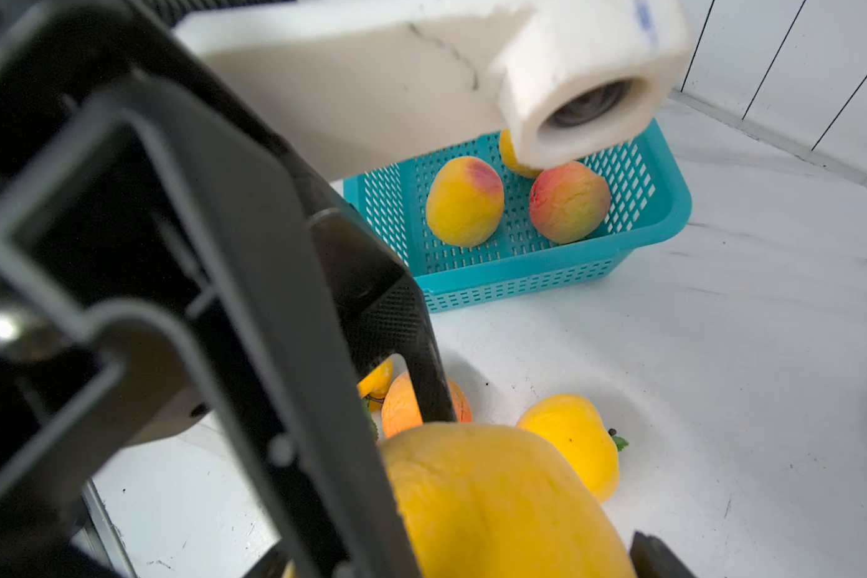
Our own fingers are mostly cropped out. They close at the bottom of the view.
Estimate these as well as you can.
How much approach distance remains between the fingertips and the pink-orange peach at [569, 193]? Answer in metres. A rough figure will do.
Ignoring sideways offset, the pink-orange peach at [569, 193] is ahead of the fingertips along the approach axis by 0.31 m.
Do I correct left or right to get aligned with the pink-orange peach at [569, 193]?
To reach the pink-orange peach at [569, 193], the hand has to go right.
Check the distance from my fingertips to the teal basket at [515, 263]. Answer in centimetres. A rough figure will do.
The gap between the jaw tips and the teal basket at [515, 263] is about 23 cm.
